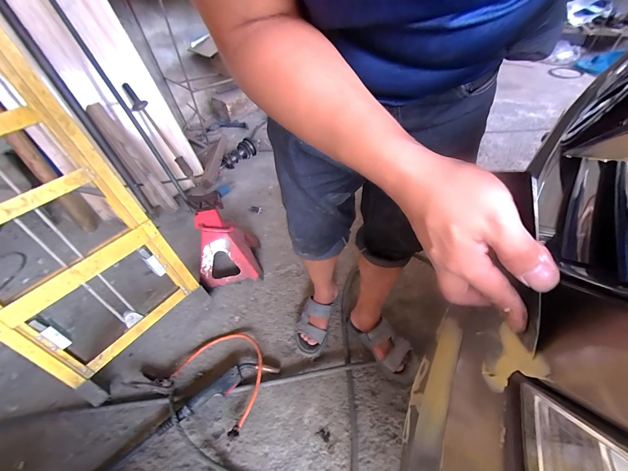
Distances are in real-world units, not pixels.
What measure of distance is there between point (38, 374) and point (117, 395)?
0.376 meters

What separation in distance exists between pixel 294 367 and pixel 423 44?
84.2 cm

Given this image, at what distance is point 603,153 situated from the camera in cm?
14.0

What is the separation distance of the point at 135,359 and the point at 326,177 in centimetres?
89.7

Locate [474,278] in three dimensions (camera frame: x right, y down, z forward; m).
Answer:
(0.117, 0.031, 0.201)

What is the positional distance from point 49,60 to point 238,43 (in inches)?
57.40

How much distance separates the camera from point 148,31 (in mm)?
1953

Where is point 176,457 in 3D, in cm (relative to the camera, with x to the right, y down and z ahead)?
(-36.2, 58.3, 72.5)

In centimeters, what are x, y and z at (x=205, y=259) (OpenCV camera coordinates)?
(-39.8, 8.9, 101.4)

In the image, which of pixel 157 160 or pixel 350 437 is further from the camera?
pixel 157 160

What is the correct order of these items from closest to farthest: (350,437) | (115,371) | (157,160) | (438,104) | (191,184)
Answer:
(438,104) → (350,437) → (115,371) → (157,160) → (191,184)

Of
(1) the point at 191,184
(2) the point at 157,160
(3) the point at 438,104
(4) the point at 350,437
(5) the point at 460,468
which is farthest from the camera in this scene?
(1) the point at 191,184

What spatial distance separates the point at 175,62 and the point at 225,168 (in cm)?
123.2

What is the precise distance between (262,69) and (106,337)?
3.722ft

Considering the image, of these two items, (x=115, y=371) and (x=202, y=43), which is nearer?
(x=115, y=371)

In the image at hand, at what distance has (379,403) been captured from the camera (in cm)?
76.2

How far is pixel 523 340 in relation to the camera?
0.217 meters

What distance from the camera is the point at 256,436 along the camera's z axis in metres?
0.737

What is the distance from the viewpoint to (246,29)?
0.752 feet

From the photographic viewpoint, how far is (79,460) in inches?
29.12

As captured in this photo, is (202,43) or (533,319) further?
(202,43)

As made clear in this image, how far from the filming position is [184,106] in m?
2.263

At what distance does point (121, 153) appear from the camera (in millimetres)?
1289
